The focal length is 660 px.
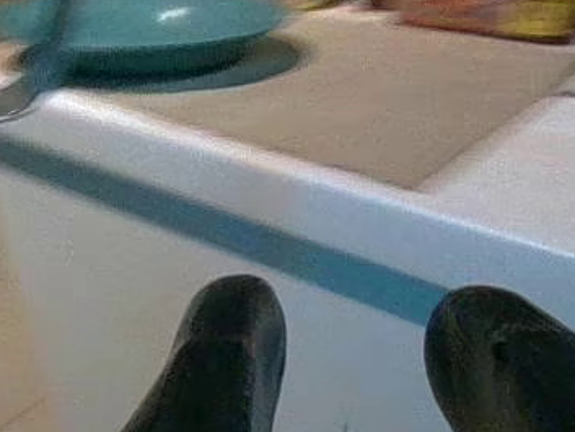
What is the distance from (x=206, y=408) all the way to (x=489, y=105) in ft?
1.207

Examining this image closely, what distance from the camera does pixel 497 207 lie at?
0.893ft

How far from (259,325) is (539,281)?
18.9cm

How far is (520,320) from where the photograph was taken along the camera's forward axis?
0.083 metres

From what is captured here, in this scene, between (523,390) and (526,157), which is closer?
(523,390)

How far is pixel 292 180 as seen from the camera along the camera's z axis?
0.307m

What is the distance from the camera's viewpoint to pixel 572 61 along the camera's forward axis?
484mm

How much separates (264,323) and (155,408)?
0.026 m

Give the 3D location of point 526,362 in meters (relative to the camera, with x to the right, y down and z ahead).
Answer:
(0.027, 0.017, 0.073)

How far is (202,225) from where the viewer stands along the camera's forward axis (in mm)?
382

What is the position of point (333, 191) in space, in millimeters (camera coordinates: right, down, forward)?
(20, -10, 295)

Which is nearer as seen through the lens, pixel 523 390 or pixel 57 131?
pixel 523 390

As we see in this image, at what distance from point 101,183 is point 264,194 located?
0.511 ft

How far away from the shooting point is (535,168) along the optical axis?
310 millimetres

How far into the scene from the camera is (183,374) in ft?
0.232

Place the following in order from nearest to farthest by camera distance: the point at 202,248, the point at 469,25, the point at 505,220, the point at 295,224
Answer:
the point at 505,220, the point at 295,224, the point at 202,248, the point at 469,25

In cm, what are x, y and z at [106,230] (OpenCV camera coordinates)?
(-12.3, 1.1, 45.2)

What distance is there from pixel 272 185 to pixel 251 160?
1.7 cm

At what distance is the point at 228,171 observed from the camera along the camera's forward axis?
1.086 ft

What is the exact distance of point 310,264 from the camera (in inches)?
13.14

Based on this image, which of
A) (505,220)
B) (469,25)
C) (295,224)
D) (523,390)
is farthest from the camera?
(469,25)

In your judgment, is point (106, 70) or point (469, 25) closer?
point (106, 70)

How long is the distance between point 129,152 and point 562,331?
0.324 metres
